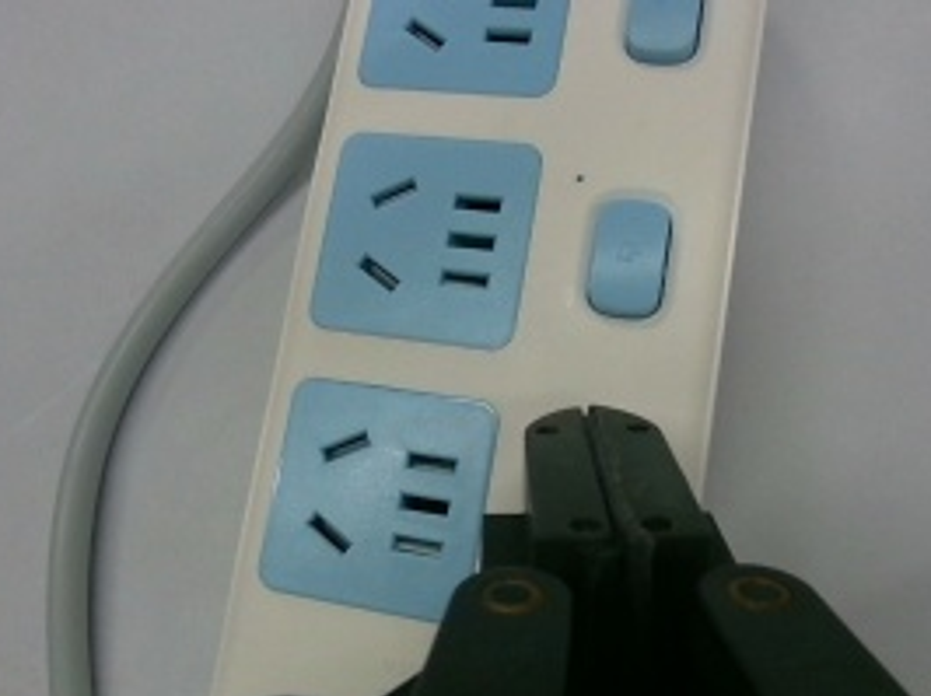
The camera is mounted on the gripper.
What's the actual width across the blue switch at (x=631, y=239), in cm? 1.2 centimetres
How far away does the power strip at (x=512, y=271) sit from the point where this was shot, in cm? 11.9 centimetres
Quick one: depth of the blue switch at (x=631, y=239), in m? 0.115 metres
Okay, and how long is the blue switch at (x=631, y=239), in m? 0.018 metres
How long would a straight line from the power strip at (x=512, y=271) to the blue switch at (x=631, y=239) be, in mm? 19 millimetres
